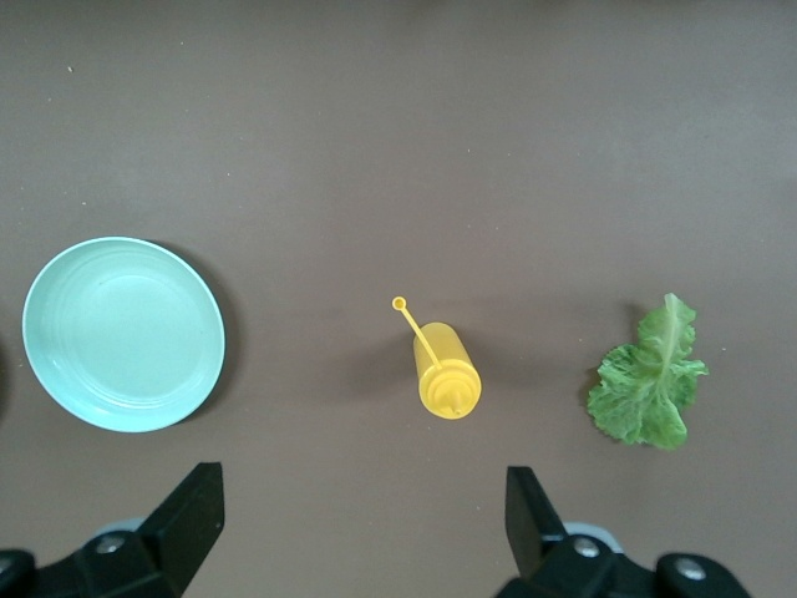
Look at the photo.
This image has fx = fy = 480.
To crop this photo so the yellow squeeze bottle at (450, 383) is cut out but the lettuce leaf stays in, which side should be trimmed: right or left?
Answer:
left
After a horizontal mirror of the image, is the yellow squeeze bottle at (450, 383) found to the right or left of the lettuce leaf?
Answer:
right
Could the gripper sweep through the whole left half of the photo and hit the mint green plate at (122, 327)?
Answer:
yes
